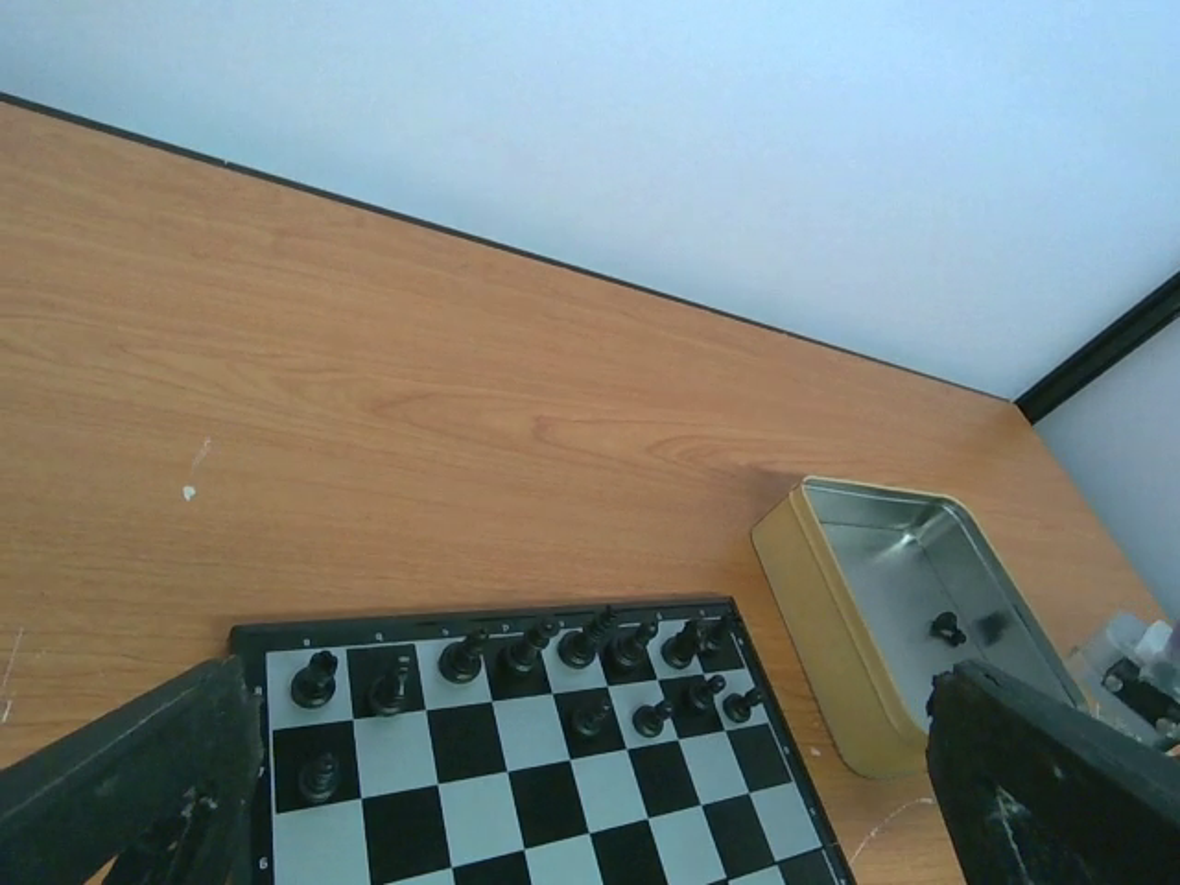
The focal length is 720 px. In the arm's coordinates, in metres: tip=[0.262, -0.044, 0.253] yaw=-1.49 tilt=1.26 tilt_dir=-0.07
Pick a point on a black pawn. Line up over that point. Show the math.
Black pawn: at (314, 686)
Where the gripper would land: below the picture
Gap right in the picture ≈ -0.022 m
Gap up in the picture ≈ 0.094 m
Picture right, in the arm's axes = (cos(yaw), sin(yaw)) = (cos(-1.49), sin(-1.49)) = (0.081, -0.997)
Picture up, in the arm's axes = (-sin(yaw), cos(yaw)) = (0.997, 0.081)
Move = gap right × picture right + gap up × picture up = -0.022 × (0.081, -0.997) + 0.094 × (0.997, 0.081) = (0.092, 0.030) m
New position = tip + move = (0.262, -0.044) + (0.092, 0.030) = (0.354, -0.014) m
Length of the move = √(0.092² + 0.030²) = 0.097 m
Lined up before moving (within 0.02 m)? 0.097 ≥ 0.02, so no
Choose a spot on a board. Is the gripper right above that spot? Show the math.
Board: at (472, 788)
Where the gripper would land: below the picture
Gap right in the picture ≈ 0.052 m
Gap up in the picture ≈ 0.071 m
Picture right, in the arm's axes = (cos(yaw), sin(yaw)) = (cos(-1.49), sin(-1.49)) = (0.081, -0.997)
Picture up, in the arm's axes = (-sin(yaw), cos(yaw)) = (0.997, 0.081)
Move = gap right × picture right + gap up × picture up = 0.052 × (0.081, -0.997) + 0.071 × (0.997, 0.081) = (0.075, -0.046) m
New position = tip + move = (0.262, -0.044) + (0.075, -0.046) = (0.337, -0.090) m
Length of the move = √(0.075² + (-0.046)²) = 0.088 m
Lined up (within 0.02 m)? 0.088 ≥ 0.02, so no
